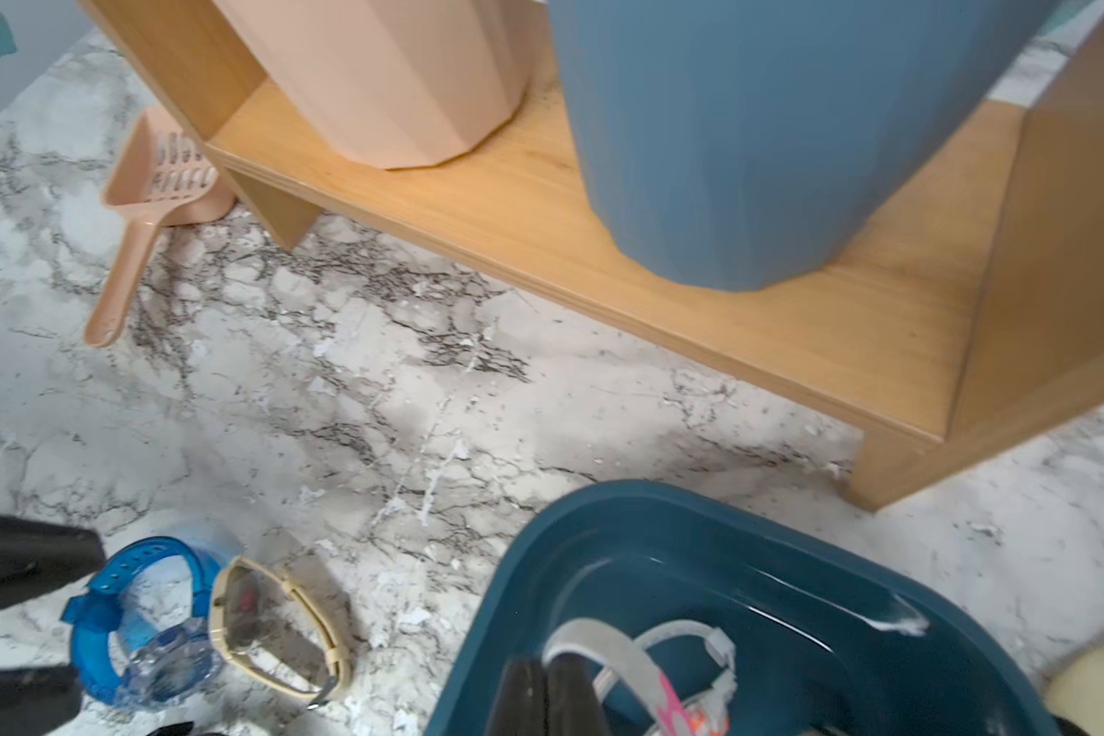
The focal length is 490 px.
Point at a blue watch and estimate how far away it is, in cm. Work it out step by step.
Pixel: (175, 660)
Edges: (140, 540), (142, 709)
Size in the image = √((142 − 140)² + (709 − 540)²) = 169 px
True size ≈ 7.7 cm
Depth = focal length × true size / size in the image = 490 × 7.7 / 169 = 22.3 cm
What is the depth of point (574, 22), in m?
0.115
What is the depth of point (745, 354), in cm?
17.1
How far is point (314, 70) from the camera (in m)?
0.173
